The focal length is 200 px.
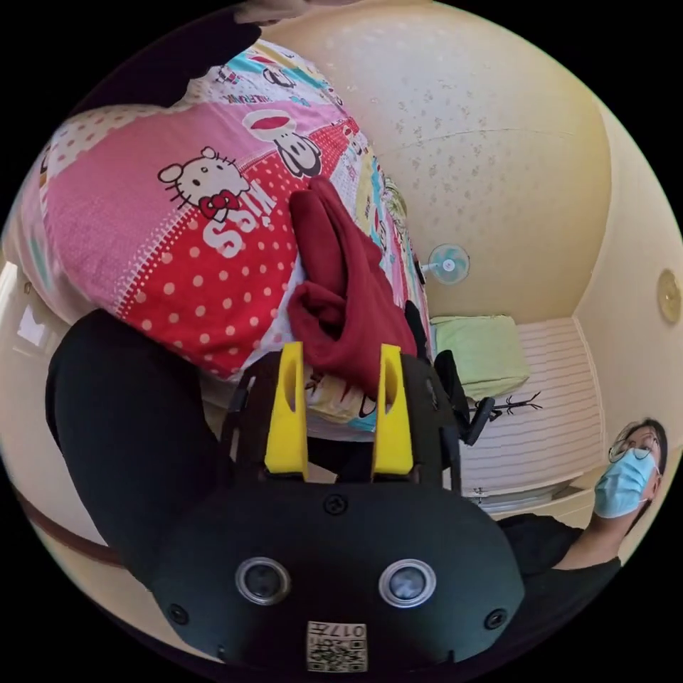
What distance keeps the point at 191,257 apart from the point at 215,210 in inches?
1.87

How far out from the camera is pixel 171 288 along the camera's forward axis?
100 millimetres

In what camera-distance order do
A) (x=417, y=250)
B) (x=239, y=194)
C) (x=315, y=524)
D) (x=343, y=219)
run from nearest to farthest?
(x=315, y=524), (x=239, y=194), (x=343, y=219), (x=417, y=250)

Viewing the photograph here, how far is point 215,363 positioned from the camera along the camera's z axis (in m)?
0.151

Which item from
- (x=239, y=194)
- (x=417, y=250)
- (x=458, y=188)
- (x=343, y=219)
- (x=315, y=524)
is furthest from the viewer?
(x=417, y=250)

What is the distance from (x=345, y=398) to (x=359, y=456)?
36.4cm

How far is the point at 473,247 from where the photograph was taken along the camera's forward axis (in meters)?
1.585

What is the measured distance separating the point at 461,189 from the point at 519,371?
215.2cm

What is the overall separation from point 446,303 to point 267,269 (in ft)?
8.635

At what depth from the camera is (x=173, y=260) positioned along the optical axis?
0.319 ft

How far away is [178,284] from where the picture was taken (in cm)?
10.4

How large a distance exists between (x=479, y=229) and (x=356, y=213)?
1694 millimetres

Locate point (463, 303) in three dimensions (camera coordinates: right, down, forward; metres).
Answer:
(1.537, -0.576, 2.284)

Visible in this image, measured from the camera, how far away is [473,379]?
210.8cm

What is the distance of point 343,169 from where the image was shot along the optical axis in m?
0.428

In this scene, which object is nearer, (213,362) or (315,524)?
(315,524)

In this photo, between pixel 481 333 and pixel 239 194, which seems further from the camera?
pixel 481 333

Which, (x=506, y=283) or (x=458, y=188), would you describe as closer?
(x=458, y=188)

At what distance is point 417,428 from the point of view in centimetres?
7.3

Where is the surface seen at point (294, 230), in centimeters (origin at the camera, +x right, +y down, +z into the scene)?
(-5.8, -13.7, 20.5)

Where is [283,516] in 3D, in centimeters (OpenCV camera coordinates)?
(-1.7, 4.6, 4.2)

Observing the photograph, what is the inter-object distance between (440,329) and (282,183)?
104.66 inches

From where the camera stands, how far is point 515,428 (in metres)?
1.974
